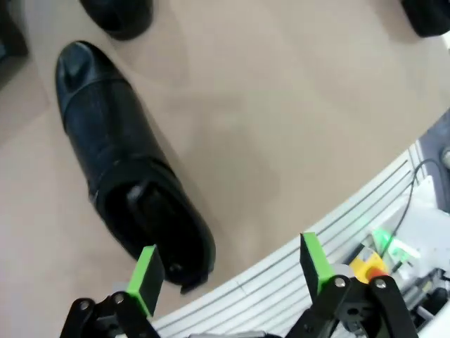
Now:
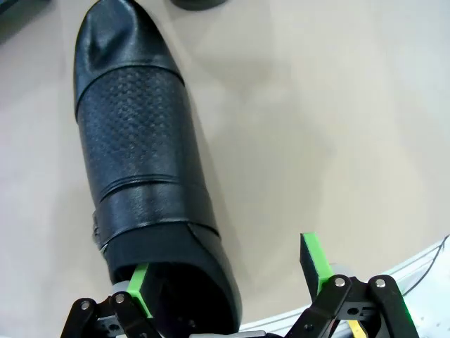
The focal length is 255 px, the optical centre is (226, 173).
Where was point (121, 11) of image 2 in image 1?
[81, 50]
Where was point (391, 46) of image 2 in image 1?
[281, 20]
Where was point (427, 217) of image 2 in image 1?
[367, 145]
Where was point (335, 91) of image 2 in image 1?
[242, 65]
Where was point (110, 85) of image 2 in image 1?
[84, 96]
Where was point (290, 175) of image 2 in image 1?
[226, 135]
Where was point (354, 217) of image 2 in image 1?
[292, 156]
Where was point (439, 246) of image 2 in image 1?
[410, 183]
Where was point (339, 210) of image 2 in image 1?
[276, 154]
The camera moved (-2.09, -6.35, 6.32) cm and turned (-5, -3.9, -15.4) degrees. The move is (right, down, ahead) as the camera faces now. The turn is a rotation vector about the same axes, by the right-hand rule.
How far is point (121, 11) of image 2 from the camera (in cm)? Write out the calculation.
In image 1: (81, 50)
Lens distortion: too large to triangulate
Depth by eye ≈ 13.7 cm
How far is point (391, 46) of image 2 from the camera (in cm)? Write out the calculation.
In image 1: (281, 20)
Lens distortion: too large to triangulate
Depth by eye ≈ 18.4 cm
